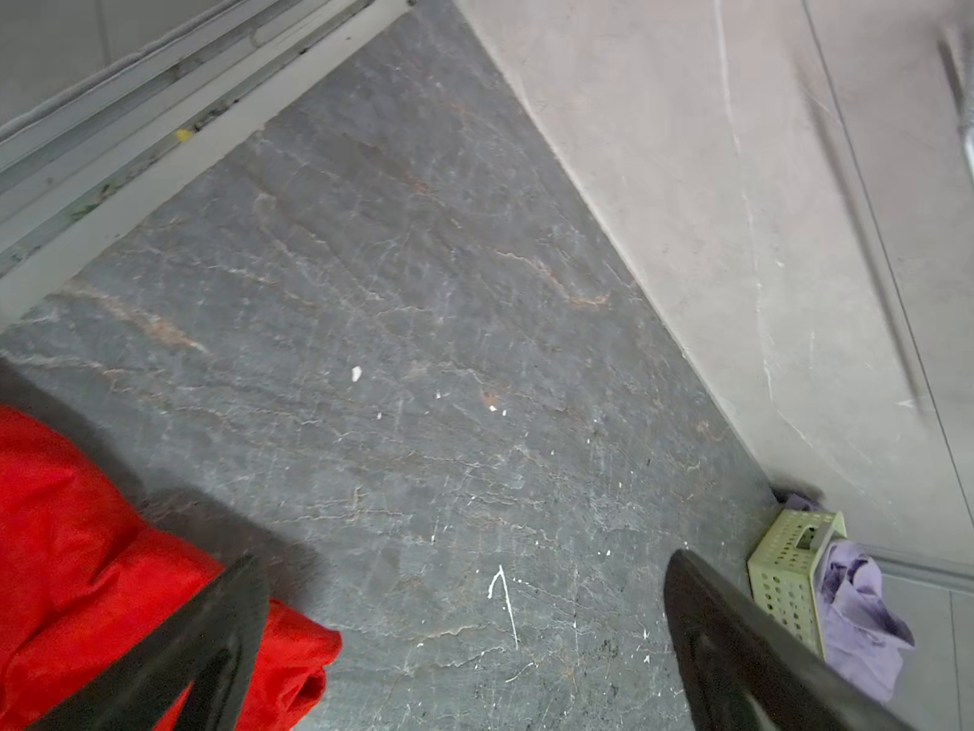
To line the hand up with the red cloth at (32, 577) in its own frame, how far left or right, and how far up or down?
Left: 191 millimetres, down: 77 millimetres
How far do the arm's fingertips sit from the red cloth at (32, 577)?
About 215 millimetres
